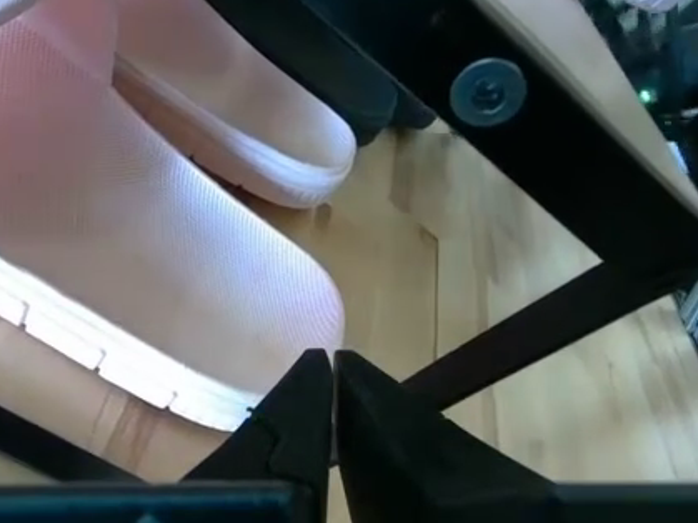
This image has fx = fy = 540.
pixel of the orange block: not visible
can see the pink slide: yes
